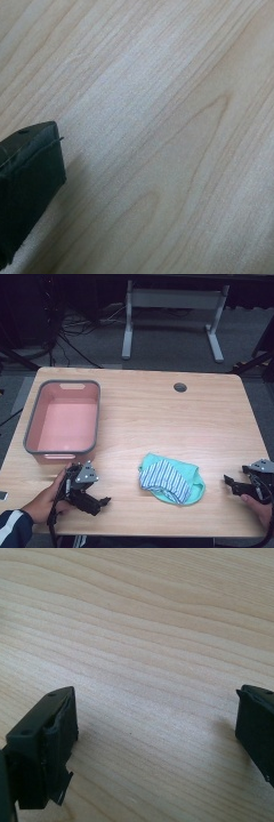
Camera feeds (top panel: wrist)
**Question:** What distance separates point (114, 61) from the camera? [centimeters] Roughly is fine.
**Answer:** 12 cm

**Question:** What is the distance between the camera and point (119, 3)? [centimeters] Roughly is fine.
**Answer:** 13 cm

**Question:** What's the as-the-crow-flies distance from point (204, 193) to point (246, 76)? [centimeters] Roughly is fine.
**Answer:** 5 cm

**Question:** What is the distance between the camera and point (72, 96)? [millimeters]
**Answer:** 114 mm

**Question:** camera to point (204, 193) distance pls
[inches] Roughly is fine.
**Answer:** 4 in

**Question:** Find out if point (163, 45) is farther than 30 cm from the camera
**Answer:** No

